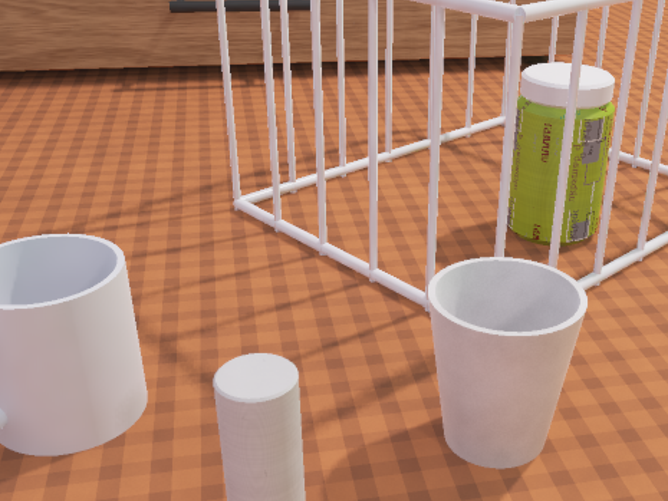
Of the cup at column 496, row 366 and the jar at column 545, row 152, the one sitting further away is the jar.
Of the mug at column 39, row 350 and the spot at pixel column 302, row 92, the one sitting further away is the spot at pixel column 302, row 92.
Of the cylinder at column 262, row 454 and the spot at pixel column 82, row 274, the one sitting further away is the spot at pixel column 82, row 274.
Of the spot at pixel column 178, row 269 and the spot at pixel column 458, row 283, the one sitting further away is the spot at pixel column 178, row 269.
